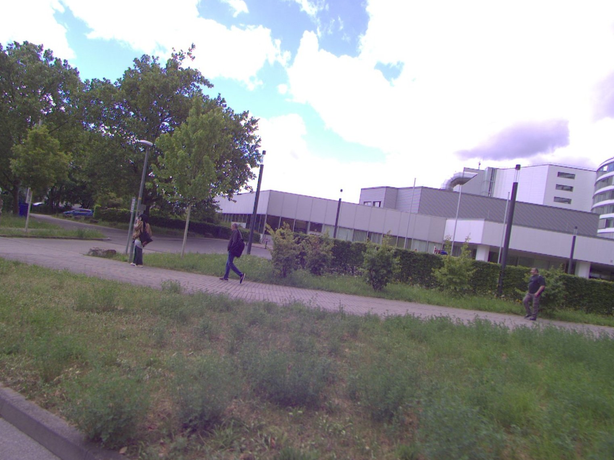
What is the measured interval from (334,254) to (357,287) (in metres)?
3.90

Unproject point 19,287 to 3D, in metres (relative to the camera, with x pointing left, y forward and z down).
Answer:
(4.75, 6.48, 0.91)

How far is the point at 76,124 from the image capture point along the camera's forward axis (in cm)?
3583

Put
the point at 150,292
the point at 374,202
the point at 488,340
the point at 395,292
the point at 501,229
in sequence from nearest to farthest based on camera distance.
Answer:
the point at 488,340
the point at 150,292
the point at 395,292
the point at 501,229
the point at 374,202

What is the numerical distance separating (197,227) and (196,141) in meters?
25.7

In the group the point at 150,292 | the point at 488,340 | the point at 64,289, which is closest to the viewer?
the point at 488,340

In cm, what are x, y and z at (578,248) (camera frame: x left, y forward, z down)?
(-2642, 3930, 181)

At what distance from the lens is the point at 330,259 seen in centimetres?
1578

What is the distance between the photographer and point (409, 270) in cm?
1797

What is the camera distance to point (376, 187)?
181ft

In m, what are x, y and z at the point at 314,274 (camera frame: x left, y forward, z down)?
(-0.29, 16.26, 1.76)

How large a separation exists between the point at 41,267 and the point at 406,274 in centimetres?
1379

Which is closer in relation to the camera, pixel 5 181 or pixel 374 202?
pixel 5 181

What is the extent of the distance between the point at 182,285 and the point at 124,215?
33.3 metres

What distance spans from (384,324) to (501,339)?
2153mm

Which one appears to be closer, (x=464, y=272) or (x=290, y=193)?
(x=464, y=272)

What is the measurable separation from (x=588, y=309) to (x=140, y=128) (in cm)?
2693

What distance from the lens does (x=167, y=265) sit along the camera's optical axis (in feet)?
43.8

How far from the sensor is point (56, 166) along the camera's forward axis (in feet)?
64.1

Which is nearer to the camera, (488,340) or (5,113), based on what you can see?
(488,340)

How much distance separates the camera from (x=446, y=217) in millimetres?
48800

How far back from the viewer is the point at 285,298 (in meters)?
10.5

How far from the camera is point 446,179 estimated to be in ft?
168
